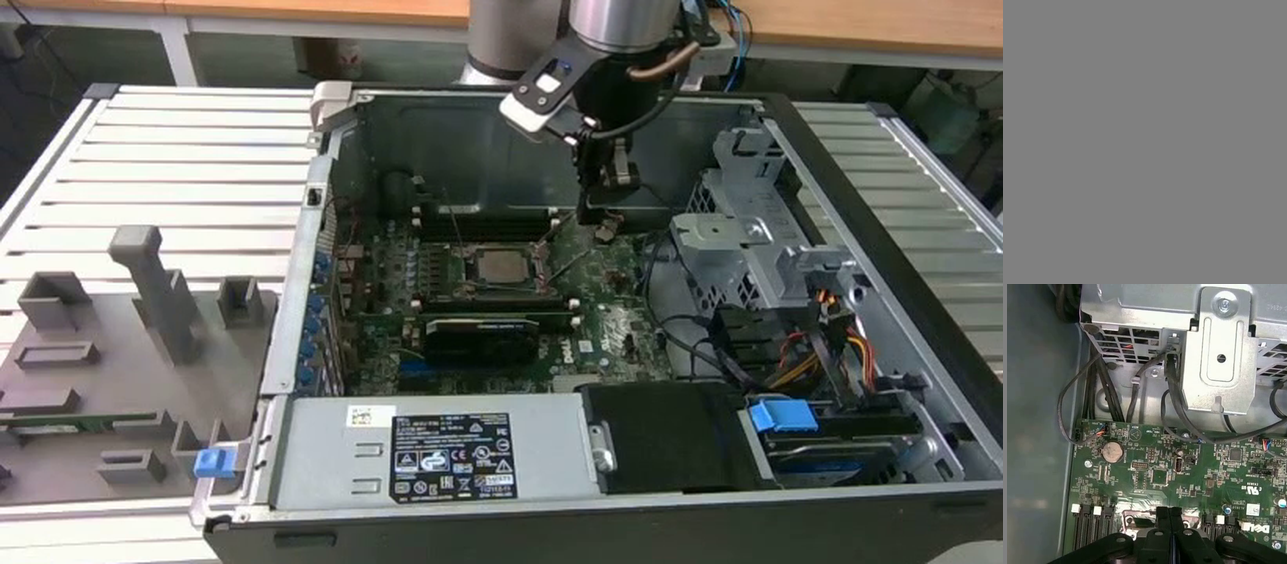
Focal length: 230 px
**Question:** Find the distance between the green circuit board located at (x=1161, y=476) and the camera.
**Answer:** 23 cm

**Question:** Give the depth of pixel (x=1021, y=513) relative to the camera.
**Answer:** 15 cm

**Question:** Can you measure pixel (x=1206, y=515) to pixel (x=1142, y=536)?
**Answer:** 12 cm

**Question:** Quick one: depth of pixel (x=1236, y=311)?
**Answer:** 15 cm

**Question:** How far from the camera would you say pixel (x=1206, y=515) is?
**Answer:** 22 cm

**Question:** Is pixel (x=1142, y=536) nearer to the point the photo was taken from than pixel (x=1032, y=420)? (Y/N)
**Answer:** Y

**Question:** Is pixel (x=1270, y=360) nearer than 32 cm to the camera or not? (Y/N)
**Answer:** Y

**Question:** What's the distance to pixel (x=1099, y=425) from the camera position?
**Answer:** 23 cm

